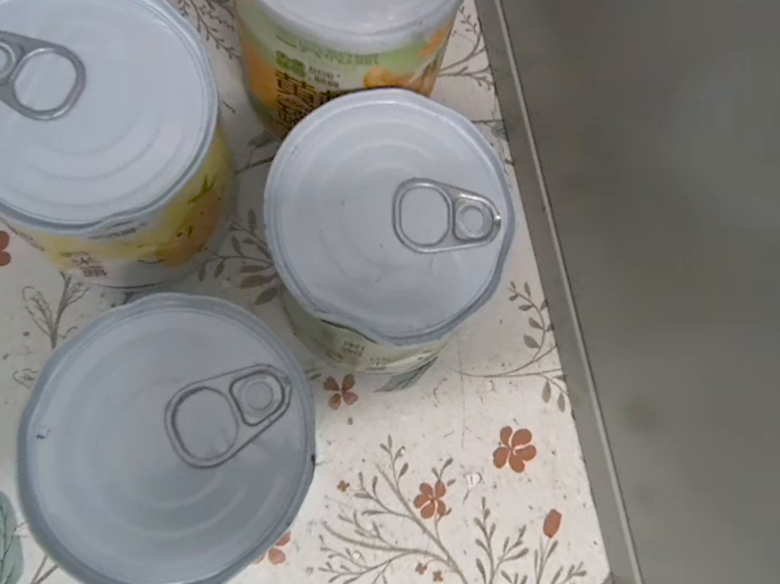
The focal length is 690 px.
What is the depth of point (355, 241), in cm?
20.2
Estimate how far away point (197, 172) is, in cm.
19.9
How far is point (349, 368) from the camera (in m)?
0.249
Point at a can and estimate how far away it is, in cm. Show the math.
Position in the image: (76, 129)
Edge pixels: (3, 219), (184, 20)
Span in pixels = sqrt((184 - 3)^2 + (219 - 20)^2) = 269 px
True span ≈ 7.3 cm
Depth = focal length * true span / span in pixels = 690 * 7.3 / 269 = 18.7 cm
